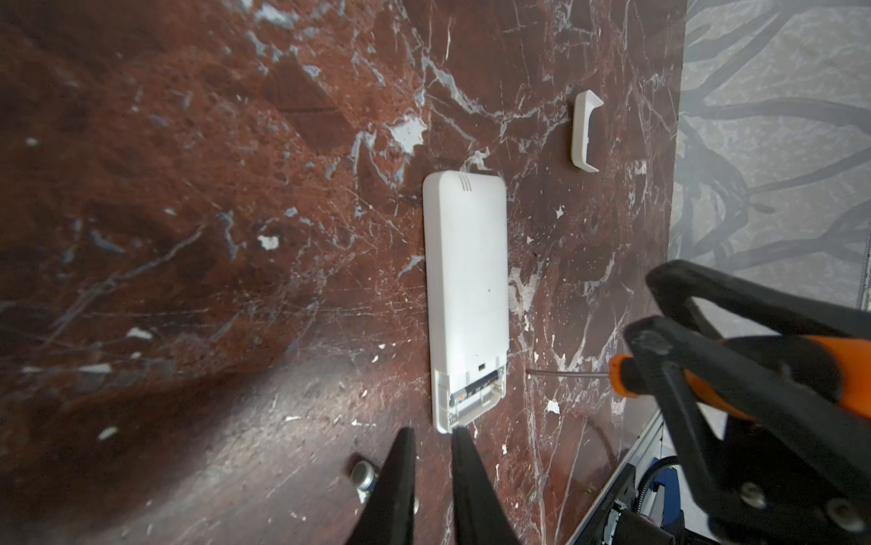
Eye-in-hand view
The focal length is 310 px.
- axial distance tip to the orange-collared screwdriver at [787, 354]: 9 mm
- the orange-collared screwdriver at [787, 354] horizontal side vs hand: right
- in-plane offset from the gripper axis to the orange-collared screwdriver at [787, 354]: right: 108 mm; up: 25 mm
